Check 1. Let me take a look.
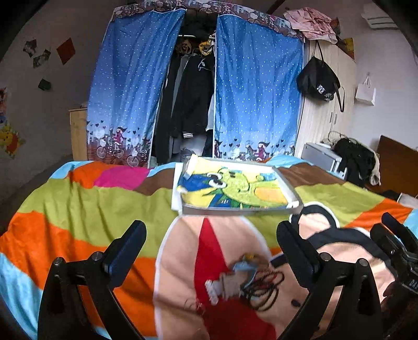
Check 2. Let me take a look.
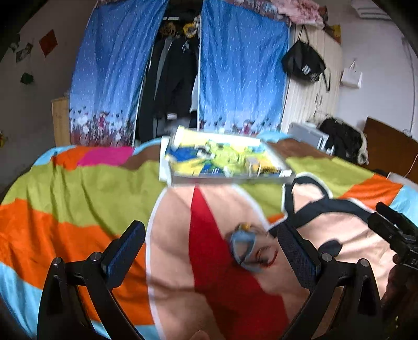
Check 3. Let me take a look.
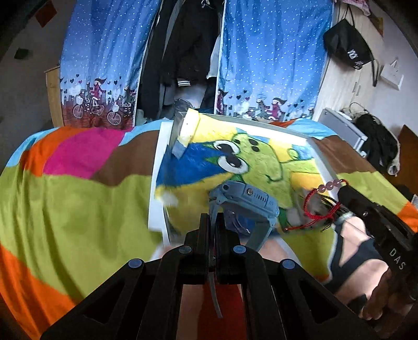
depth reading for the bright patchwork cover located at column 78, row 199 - 19.8 centimetres.
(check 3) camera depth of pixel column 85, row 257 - 15.2 centimetres.
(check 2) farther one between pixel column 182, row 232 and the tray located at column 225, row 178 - The tray located at column 225, row 178.
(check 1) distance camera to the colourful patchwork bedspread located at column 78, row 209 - 34.1 centimetres.
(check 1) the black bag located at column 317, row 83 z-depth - 81.6 centimetres.
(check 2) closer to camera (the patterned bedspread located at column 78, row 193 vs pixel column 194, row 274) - Pixel column 194, row 274.
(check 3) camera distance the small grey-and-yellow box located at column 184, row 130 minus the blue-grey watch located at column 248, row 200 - 18.1 centimetres.
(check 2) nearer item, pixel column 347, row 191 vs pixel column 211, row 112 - Pixel column 347, row 191.
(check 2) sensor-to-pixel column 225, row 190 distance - 38.3 centimetres.
